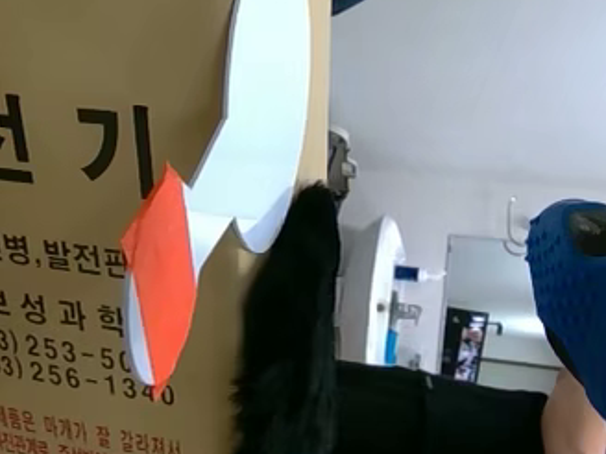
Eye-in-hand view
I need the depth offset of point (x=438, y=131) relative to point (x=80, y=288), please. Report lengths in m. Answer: 2.00 metres
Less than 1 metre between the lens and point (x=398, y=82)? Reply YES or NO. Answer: NO
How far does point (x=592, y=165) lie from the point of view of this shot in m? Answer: 2.21 metres
